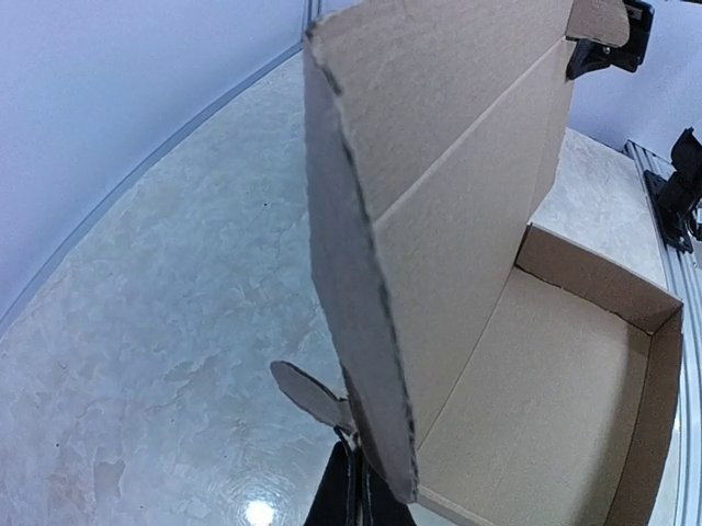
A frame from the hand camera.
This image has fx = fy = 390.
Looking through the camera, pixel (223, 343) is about 31.6 centimeters away.
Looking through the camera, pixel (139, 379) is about 28.4 centimeters away.
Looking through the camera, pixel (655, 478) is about 20.9 centimeters away.
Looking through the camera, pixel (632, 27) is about 22.2 centimeters away.
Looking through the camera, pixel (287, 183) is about 44.2 centimeters away.
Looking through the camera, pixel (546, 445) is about 27.9 centimeters away.
